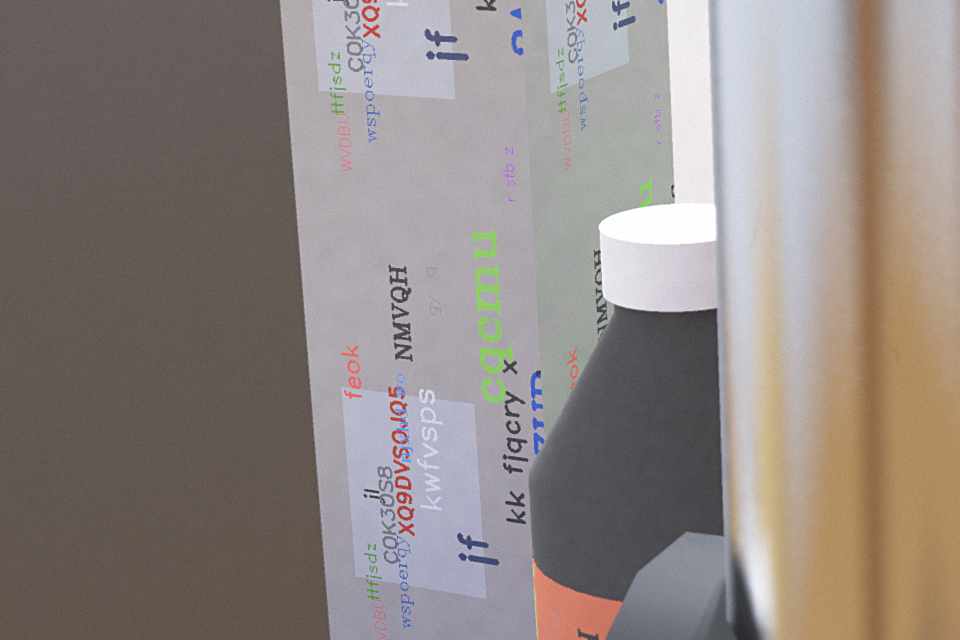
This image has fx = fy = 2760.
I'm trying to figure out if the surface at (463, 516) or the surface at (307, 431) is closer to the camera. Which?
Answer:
the surface at (463, 516)
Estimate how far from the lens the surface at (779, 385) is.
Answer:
about 31.7 centimeters
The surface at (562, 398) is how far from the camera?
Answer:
about 63.6 centimeters
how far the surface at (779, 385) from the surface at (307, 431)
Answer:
about 200.1 centimeters
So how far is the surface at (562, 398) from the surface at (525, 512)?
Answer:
about 2.8 centimeters
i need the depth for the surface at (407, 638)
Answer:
about 66.7 centimeters
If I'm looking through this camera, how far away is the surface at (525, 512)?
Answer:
about 63.9 centimeters
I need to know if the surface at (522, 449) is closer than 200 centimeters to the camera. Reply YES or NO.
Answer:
YES
